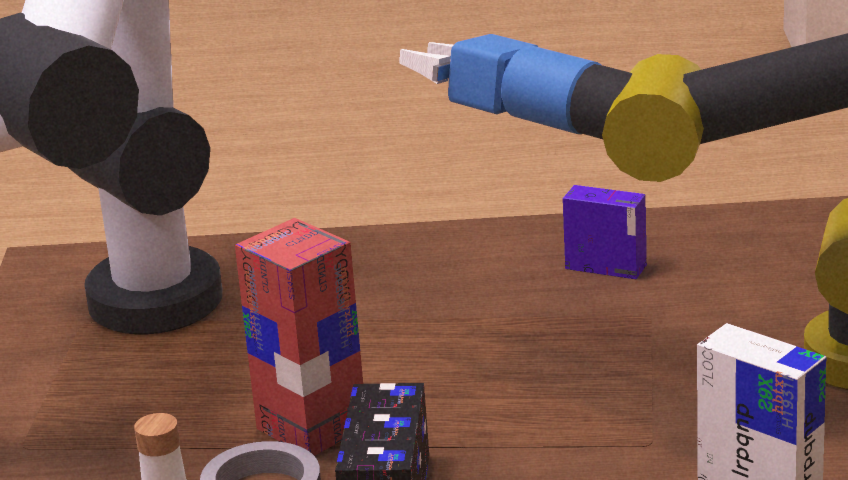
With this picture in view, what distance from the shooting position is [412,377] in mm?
1929

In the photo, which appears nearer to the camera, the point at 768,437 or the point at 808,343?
the point at 768,437

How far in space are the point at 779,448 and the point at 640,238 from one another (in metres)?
0.51

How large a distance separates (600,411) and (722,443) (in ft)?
0.79

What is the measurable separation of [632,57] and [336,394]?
2.69 metres

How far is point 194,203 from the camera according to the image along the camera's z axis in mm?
3894

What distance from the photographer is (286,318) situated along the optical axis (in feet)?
5.78

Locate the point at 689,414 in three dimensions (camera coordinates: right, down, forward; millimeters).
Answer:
(237, 156, 1841)

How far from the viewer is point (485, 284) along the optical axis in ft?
6.84

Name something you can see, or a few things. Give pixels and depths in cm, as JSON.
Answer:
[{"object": "box", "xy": [385, 433], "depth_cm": 170.5}]

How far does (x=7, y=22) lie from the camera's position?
1.72 metres

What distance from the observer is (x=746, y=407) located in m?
1.59

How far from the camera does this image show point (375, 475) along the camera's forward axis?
1.66m

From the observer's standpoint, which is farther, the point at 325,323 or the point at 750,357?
the point at 325,323

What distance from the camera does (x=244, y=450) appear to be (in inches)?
70.52

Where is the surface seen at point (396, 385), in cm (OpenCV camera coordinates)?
(-2.4, 12.5, 177.3)

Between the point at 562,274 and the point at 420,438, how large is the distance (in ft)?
1.34

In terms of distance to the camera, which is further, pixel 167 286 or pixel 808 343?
pixel 167 286
